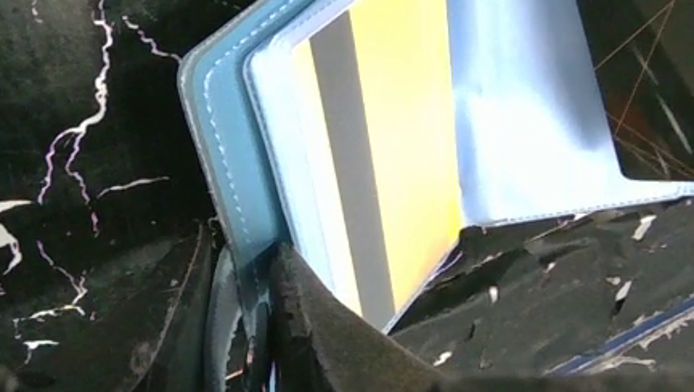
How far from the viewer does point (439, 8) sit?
16.5 centimetres

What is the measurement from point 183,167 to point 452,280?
0.11 metres

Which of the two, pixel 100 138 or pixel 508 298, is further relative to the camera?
pixel 508 298

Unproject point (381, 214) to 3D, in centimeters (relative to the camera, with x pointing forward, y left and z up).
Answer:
(16.1, -0.7, -0.4)

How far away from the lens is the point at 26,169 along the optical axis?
13.8 cm

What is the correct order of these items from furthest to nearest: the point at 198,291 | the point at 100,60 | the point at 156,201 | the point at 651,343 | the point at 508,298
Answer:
the point at 651,343 > the point at 508,298 > the point at 156,201 > the point at 100,60 > the point at 198,291

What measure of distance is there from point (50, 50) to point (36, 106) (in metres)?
0.01

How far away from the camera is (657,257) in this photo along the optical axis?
30.3 centimetres

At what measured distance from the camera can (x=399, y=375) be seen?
0.08 m

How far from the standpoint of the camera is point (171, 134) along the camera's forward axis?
153 mm

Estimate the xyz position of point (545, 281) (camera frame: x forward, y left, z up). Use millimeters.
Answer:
(269, -71, -31)

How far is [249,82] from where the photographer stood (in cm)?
11.7

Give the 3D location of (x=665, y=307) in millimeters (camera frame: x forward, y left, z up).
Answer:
(327, -137, -48)

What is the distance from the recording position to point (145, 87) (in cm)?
14.4

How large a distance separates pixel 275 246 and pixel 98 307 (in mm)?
57

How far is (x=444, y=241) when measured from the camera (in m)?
0.19

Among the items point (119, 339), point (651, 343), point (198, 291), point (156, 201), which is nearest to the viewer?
point (119, 339)

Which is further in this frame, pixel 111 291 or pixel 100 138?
pixel 111 291

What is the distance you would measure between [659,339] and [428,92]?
8.72 inches

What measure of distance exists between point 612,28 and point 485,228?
0.292 feet

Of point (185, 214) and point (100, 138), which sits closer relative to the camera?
point (100, 138)

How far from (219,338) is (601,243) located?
0.19 meters

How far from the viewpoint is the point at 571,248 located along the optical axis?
0.878ft
